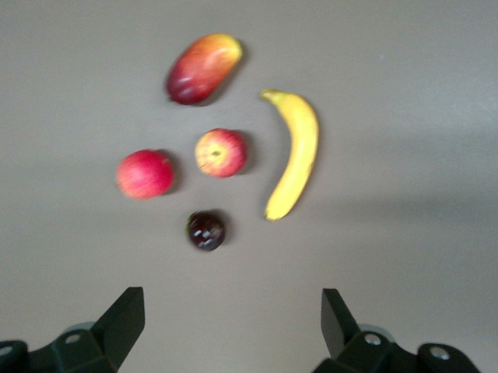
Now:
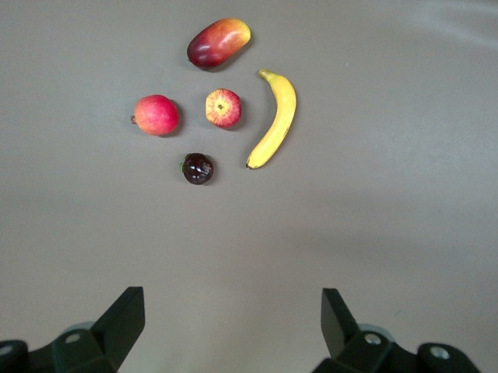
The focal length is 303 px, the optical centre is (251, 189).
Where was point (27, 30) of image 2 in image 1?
[0, 102]
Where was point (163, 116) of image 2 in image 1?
[152, 176]
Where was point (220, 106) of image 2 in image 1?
[216, 153]
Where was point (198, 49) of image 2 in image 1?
[177, 84]
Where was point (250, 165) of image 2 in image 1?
[269, 217]
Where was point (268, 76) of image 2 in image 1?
[274, 97]
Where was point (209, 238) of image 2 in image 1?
[237, 308]
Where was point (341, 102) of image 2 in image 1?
[382, 111]
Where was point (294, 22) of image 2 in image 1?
[297, 16]
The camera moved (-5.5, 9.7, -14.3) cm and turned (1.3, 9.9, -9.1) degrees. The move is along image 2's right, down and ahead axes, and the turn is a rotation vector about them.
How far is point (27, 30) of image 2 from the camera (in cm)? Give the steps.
Same point in image 1: (0, 102)
Lens distortion: small
With the camera's turn undone = (0, 102) rotated by (-1.3, -9.9, 9.1) degrees = (-80, 45)
Shift in x = -80 - 27 = -107 px
Pixels from centre = -80 - 251 = -331 px
Depth = (focal length × move right - pixels from centre × move ahead) / shift = (303 × (-5.5) - (-331) × (-14.3)) / (-107) = (-1666.5 - 4733.3) / (-107) = -6399.8 / (-107) = 59.8 cm
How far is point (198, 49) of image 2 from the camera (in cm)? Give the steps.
Same point in image 1: (177, 84)
Lens distortion: small
With the camera's turn undone = (177, 84) rotated by (-1.3, -9.9, 9.1) degrees = (138, 71)
Shift in x = 138 - 198 = -60 px
Pixels from centre = 138 - 251 = -113 px
Depth = (focal length × move right - pixels from centre × move ahead) / shift = (303 × (-5.5) - (-113) × (-14.3)) / (-60) = (-1666.5 - 1615.9) / (-60) = -3282.4 / (-60) = 54.7 cm
